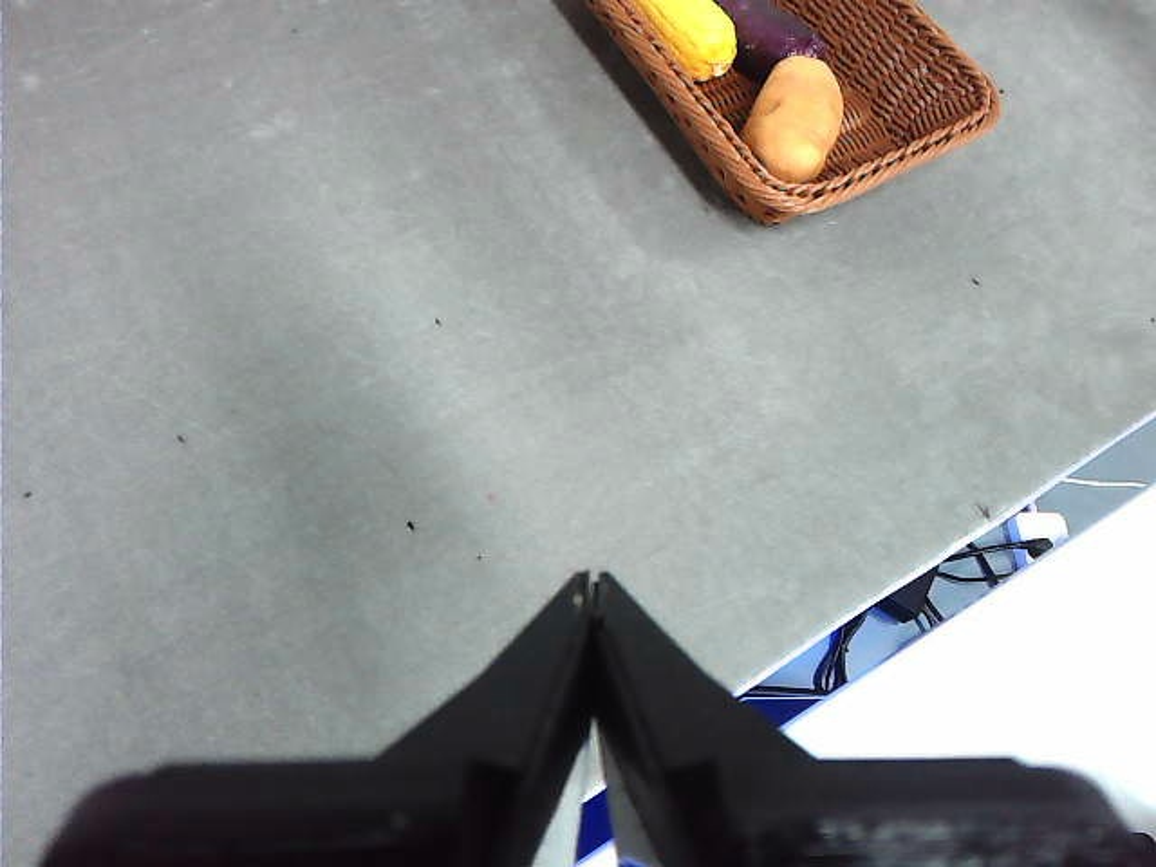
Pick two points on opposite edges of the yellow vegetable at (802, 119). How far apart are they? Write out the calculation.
Physical size ≈ 5.5 cm
Edge pixels: (758, 99), (836, 136)
Size in pixels = sqrt((836 - 758)^2 + (136 - 99)^2) = 86 px
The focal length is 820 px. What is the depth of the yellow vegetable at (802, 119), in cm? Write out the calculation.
Distance from the camera = focal length * physical size / size in pixels = 820 * 5.5 / 86 = 52.4 cm
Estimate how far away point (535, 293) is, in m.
0.48
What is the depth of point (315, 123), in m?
0.51
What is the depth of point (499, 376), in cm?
45.5
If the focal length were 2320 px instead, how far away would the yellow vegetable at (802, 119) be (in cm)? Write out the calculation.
Distance from the camera = focal length * physical size / size in pixels = 2320 * 5.5 / 86 = 148.4 cm
